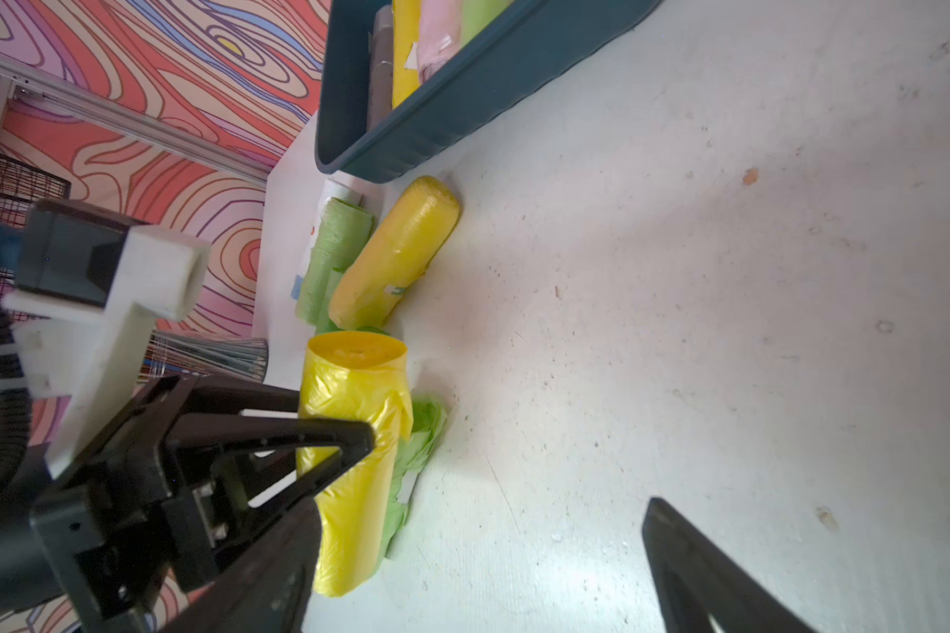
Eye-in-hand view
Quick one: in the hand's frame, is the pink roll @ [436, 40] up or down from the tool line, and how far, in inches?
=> The gripper's vertical error to the pink roll @ [436, 40], expressed in its own frame, is 5.7 in up.
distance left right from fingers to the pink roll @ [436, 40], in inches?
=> About 1.5 in to the left, I think.
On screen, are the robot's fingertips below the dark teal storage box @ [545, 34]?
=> Yes.
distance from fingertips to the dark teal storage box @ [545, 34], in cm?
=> The fingertips are 23.1 cm from the dark teal storage box @ [545, 34].
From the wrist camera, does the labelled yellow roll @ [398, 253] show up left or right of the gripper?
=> left
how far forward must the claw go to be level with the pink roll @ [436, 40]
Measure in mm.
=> Around 273 mm to go.
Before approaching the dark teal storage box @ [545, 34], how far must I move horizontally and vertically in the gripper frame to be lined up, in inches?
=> The sideways and vertical offset from the gripper's axis to the dark teal storage box @ [545, 34] is 1.4 in to the right and 5.2 in up.
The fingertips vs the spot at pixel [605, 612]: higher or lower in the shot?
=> In the shot, the fingertips appear higher than the spot at pixel [605, 612].
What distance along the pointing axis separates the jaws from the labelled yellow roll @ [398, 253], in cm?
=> I'd say 23.2 cm.
